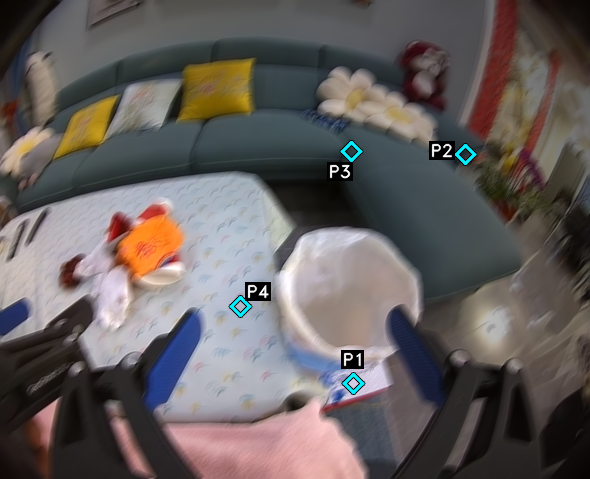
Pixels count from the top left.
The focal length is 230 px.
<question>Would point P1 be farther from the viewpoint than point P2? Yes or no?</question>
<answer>no</answer>
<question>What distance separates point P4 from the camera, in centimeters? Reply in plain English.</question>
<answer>Point P4 appears at a camera distance of 35.2 centimetres.</answer>
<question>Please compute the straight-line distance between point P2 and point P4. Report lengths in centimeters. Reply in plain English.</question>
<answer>In the real scene, point P2 and point P4 are separated by 151.0 centimetres, point to point.</answer>
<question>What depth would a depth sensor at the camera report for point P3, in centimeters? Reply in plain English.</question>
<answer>The camera sees point P3 at a depth of 97.1 centimetres.</answer>
